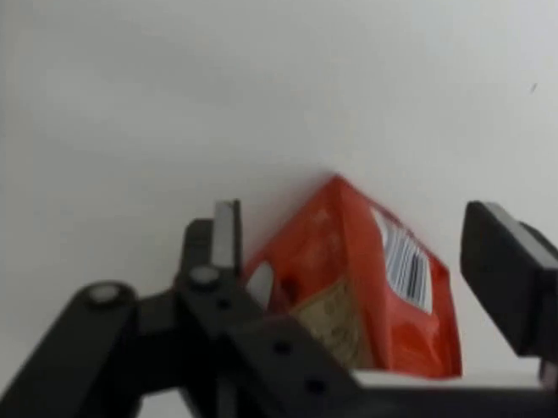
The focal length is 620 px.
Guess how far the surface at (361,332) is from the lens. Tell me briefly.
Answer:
From the viewpoint of this photo, the surface at (361,332) is 19.5 centimeters away.
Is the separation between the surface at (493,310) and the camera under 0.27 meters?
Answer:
yep
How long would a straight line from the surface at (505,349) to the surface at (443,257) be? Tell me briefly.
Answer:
Going straight from the surface at (505,349) to the surface at (443,257) covers 7.0 centimeters.
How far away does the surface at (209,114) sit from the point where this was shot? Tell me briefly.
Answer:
From where the picture was taken, the surface at (209,114) is about 23.1 centimeters away.
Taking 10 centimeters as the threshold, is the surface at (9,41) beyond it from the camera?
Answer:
yep
